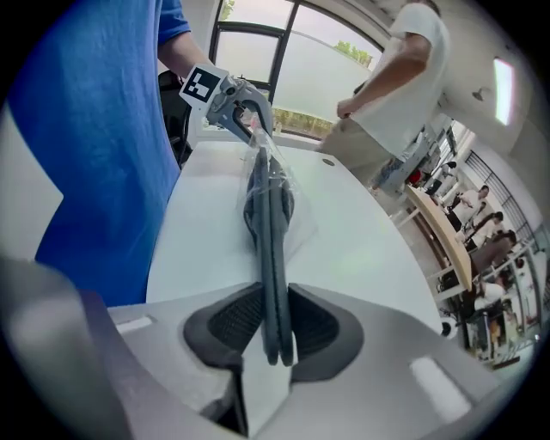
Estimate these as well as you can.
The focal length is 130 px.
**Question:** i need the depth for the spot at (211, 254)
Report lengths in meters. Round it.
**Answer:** About 0.18 m

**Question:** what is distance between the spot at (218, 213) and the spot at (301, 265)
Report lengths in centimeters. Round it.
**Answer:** About 17 cm

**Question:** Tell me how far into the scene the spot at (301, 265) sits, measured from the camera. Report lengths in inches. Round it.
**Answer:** About 8 in

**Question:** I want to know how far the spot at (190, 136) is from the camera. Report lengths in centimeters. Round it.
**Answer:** About 155 cm

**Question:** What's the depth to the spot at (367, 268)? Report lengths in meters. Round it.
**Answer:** About 0.22 m

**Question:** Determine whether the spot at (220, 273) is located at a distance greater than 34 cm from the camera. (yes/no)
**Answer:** No

